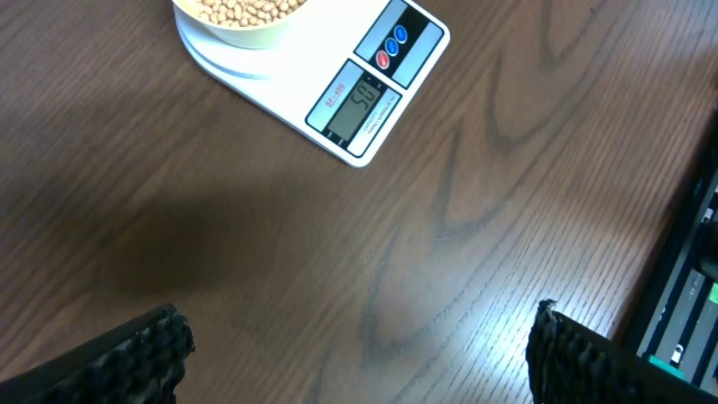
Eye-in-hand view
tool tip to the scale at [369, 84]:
248 mm
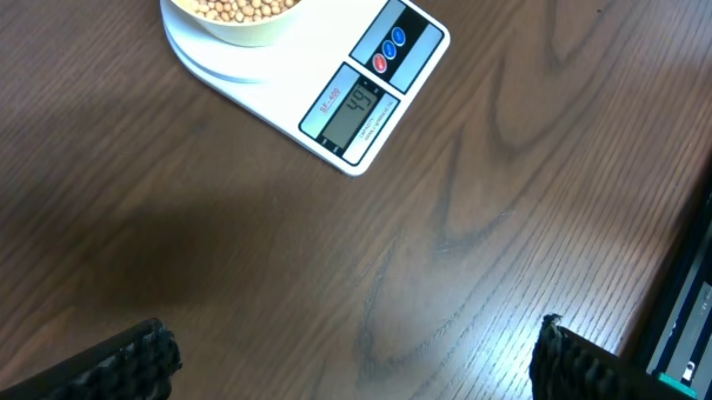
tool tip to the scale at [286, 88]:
246 mm
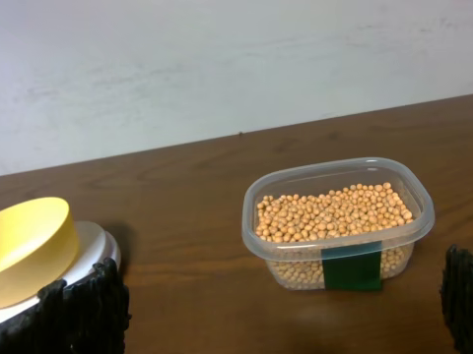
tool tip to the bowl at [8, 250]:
372 mm
